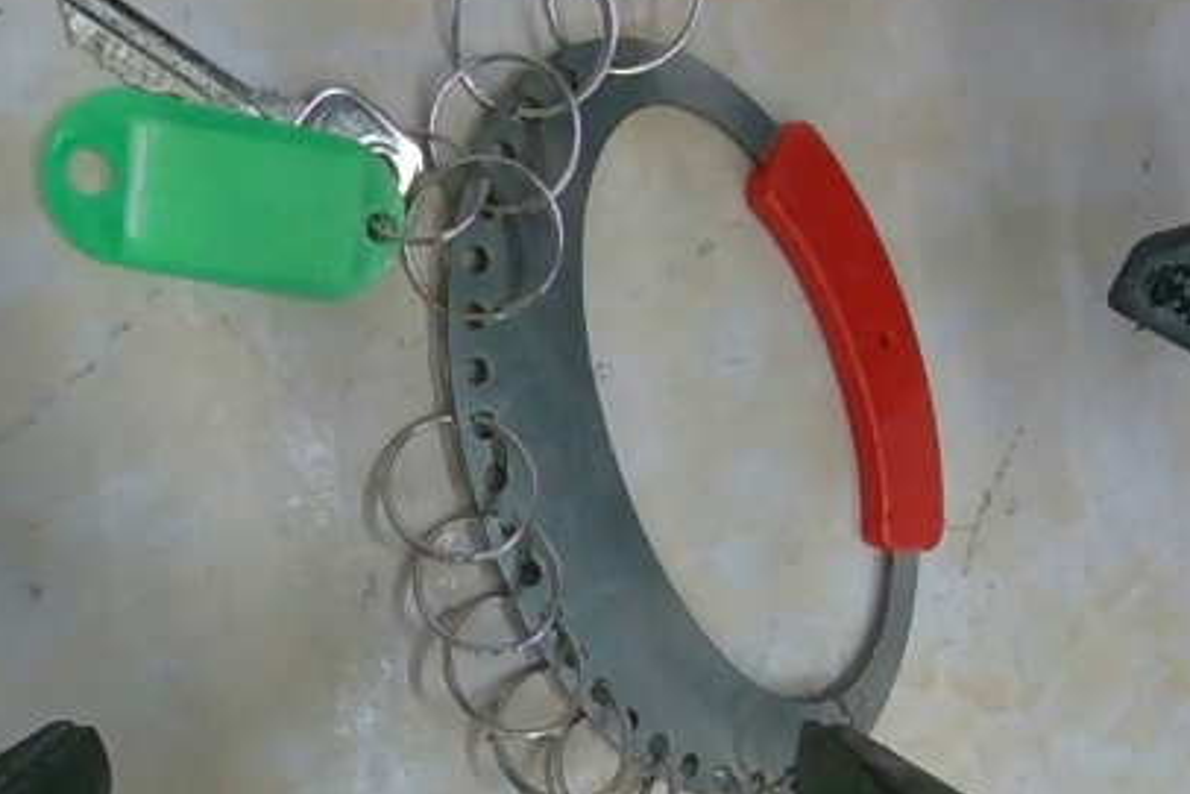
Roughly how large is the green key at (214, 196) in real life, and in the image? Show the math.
True size ≈ 4.7 cm
Edge pixels: (46, 159), (398, 237)
Apparent size = √((398 − 46)² + (237 − 159)²) = 361 px
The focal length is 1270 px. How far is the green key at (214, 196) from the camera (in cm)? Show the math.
Distance = focal length × true size / apparent size = 1270 × 4.7 / 361 = 16.5 cm
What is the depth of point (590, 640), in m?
0.208
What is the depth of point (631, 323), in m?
0.205
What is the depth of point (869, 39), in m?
0.221
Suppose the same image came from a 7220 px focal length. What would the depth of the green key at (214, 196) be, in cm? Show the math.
Distance = focal length × true size / apparent size = 7220 × 4.7 / 361 = 94.0 cm
